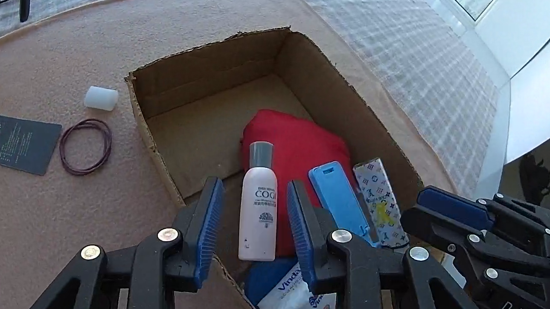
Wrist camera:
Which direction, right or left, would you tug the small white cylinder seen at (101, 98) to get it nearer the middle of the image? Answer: right
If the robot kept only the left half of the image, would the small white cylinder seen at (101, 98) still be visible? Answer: yes
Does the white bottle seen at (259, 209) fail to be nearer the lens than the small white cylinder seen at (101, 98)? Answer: no
